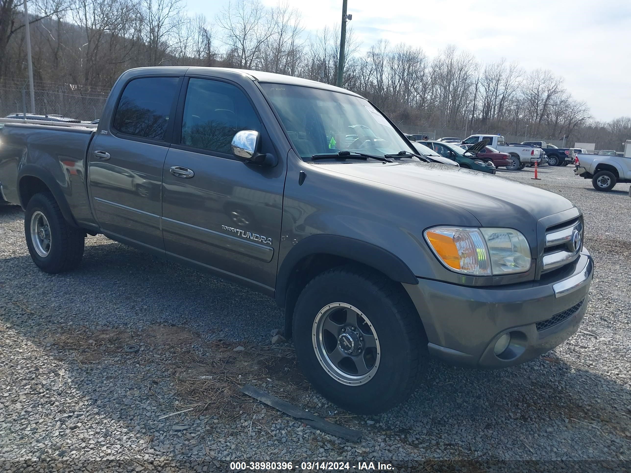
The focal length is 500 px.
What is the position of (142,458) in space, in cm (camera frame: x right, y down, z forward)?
(-86, 110, 246)

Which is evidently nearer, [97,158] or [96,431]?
[96,431]

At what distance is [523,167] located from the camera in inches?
1212

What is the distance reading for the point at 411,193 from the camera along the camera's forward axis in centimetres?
271

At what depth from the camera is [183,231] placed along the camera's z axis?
3746 millimetres

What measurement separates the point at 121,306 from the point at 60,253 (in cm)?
108

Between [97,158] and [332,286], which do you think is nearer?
[332,286]

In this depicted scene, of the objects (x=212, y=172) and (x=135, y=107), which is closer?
(x=212, y=172)

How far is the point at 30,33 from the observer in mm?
35344

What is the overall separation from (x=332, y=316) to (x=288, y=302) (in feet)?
1.15

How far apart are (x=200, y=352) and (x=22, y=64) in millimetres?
38865

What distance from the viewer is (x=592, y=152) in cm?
5659

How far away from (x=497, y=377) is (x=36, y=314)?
3650mm

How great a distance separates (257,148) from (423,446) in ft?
6.57

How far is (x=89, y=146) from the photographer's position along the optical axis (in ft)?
14.7

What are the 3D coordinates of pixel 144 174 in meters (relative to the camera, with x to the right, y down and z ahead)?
(-1.35, -0.49, 3.95)

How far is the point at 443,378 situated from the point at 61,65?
43.2 meters

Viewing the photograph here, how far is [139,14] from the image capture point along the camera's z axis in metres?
39.5

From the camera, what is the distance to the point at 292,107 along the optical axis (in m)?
3.56

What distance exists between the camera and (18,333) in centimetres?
378

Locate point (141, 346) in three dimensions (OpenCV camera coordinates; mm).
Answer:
(-1272, 804, 3654)

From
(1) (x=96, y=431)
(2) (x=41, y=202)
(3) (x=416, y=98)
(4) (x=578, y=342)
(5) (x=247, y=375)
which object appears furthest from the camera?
(3) (x=416, y=98)

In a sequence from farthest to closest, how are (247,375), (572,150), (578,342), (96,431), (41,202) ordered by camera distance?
(572,150) → (41,202) → (578,342) → (247,375) → (96,431)
